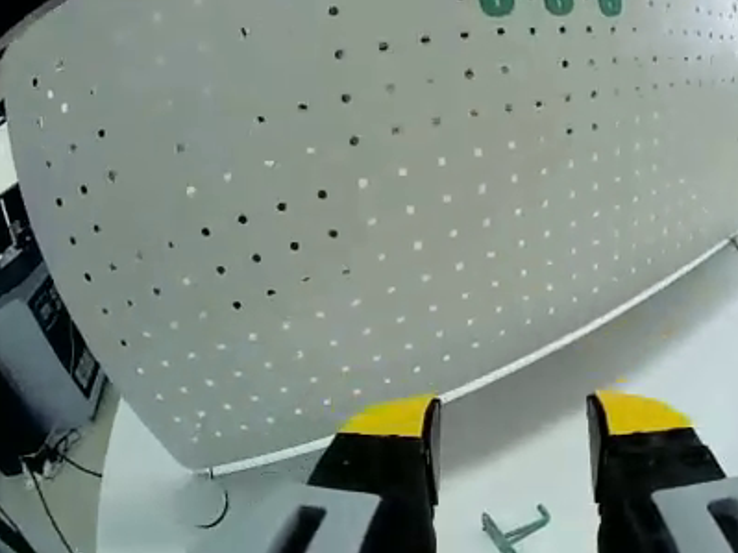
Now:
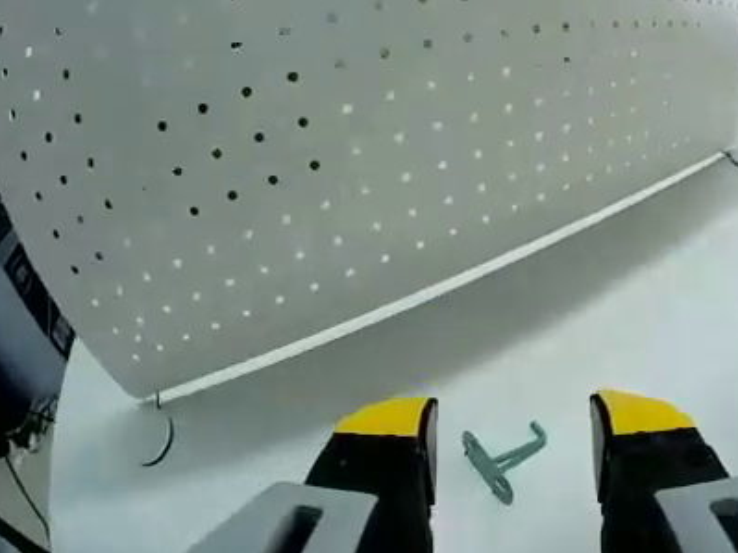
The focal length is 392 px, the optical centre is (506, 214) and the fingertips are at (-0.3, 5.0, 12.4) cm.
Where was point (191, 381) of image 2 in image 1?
[243, 460]
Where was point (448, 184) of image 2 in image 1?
[466, 284]
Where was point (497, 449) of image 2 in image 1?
[508, 527]
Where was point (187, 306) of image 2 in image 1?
[229, 381]
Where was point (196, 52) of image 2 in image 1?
[232, 167]
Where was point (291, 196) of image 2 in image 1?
[324, 295]
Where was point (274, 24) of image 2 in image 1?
[302, 147]
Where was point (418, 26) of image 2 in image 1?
[435, 149]
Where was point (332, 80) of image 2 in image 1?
[358, 197]
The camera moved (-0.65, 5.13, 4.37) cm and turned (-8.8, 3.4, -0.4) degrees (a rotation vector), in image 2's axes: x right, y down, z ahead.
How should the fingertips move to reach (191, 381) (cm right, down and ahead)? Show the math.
In image 1: (243, 460)
Lens distortion: too large to triangulate
Estimated depth ~ 19.7 cm
Right of the camera ~ -23.1 cm
Down from the camera ~ 12.3 cm
Offset = (right, down, depth) - fingertips = (-23.1, 12.3, 19.7) - (-0.3, 5.0, 12.4) = (-22.8, 7.3, 7.3) cm
Would the fingertips close on that exact spot? no
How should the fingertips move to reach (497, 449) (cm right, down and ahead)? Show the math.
In image 1: (508, 527)
Lens distortion: too large to triangulate
Estimated depth ~ 18.3 cm
Right of the camera ~ -0.4 cm
Down from the camera ~ 12.6 cm
Offset = (right, down, depth) - fingertips = (-0.4, 12.6, 18.3) - (-0.3, 5.0, 12.4) = (-0.1, 7.6, 5.9) cm
Would the fingertips close on that exact spot? no
